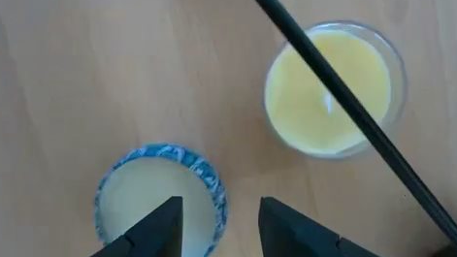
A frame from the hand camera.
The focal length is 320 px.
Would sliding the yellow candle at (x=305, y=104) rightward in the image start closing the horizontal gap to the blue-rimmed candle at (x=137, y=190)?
no
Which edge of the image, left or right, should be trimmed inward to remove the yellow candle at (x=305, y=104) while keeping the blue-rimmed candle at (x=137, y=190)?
right
